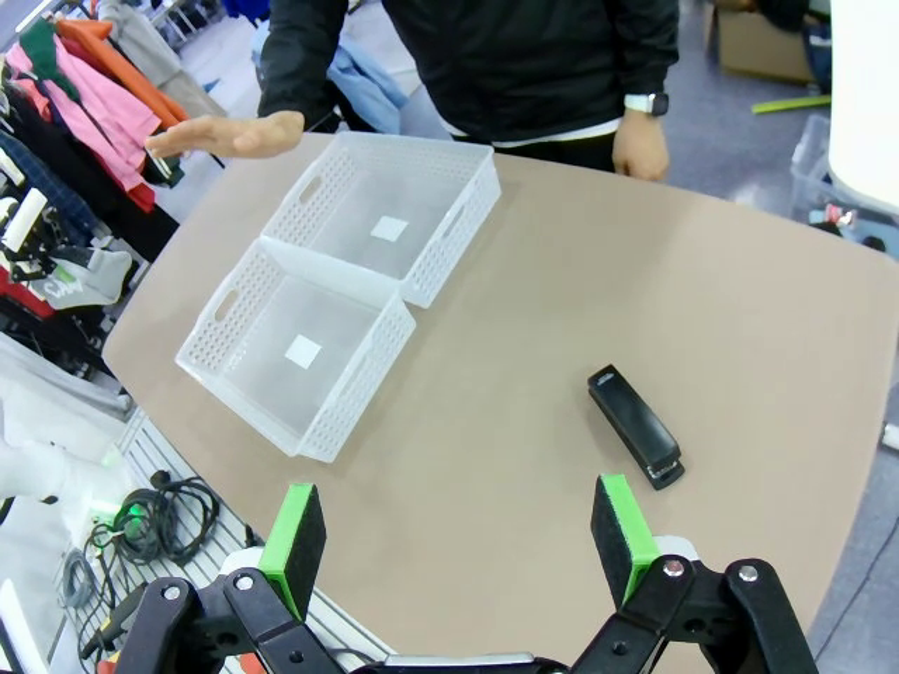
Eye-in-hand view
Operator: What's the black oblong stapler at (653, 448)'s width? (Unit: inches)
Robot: 1.4 in
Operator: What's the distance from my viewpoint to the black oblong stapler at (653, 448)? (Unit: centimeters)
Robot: 38.4 cm
